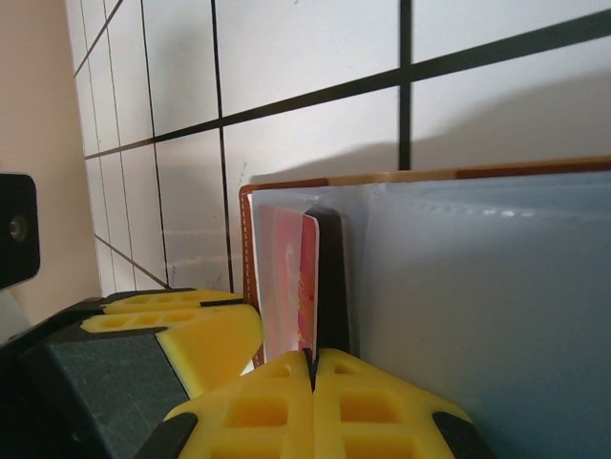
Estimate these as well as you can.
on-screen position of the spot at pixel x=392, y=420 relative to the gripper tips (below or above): below
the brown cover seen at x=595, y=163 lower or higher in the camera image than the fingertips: higher
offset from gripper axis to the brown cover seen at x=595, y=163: 1.8 in right and 2.2 in up
